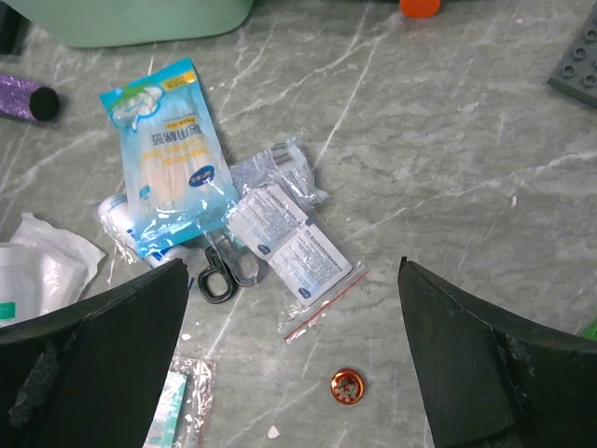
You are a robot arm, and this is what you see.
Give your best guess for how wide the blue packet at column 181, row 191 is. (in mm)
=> 86
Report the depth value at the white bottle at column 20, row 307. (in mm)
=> 310
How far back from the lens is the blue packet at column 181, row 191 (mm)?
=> 306
